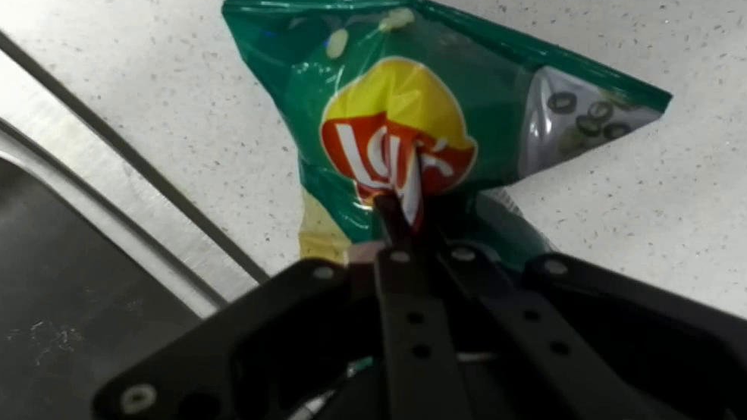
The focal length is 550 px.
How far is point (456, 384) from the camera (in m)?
0.080
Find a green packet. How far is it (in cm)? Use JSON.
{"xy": [434, 104], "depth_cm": 13.8}
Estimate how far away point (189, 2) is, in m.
0.262
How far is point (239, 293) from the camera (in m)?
0.319
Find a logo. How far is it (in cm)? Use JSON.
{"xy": [397, 144], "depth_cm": 14.1}
